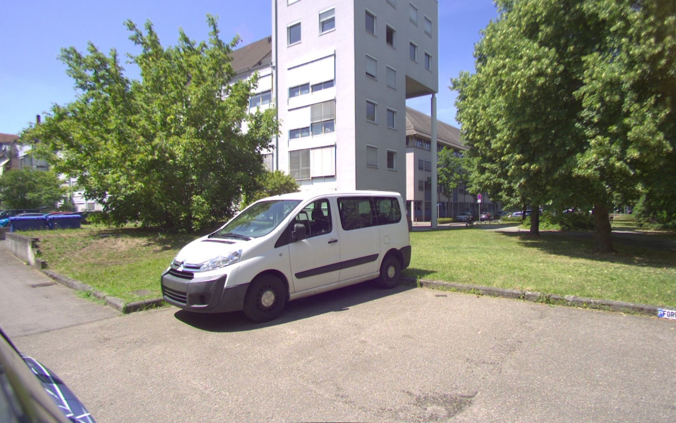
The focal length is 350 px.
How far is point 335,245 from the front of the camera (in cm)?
582

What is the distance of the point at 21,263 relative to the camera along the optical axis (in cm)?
1144

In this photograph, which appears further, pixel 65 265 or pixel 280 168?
pixel 280 168

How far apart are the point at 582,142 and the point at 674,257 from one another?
474cm

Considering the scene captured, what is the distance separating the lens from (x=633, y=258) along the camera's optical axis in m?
10.3

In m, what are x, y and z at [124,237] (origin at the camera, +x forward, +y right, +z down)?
(11.84, -7.03, 0.88)

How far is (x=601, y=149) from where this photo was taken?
8.44 metres

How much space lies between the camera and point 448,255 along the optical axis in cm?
1155

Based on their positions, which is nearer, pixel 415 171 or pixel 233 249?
pixel 233 249

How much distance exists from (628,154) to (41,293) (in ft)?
44.0

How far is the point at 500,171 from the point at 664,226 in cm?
1769

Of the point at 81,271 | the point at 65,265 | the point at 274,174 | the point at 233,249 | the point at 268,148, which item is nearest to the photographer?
the point at 233,249

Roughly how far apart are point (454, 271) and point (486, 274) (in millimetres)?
654

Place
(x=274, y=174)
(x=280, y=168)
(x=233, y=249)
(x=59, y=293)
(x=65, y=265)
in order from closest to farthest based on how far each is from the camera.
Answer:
1. (x=233, y=249)
2. (x=59, y=293)
3. (x=65, y=265)
4. (x=274, y=174)
5. (x=280, y=168)

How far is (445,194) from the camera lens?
167 ft

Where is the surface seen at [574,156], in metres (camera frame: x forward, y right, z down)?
(9.46, 6.52, -1.40)

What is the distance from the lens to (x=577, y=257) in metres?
10.2

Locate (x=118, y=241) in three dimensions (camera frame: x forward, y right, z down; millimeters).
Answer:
(11339, -6934, 995)

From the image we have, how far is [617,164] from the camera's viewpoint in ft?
28.0

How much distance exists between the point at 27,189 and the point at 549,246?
5971 centimetres

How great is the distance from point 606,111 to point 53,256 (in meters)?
15.5

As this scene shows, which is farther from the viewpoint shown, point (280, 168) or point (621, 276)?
point (280, 168)

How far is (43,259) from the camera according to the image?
400 inches
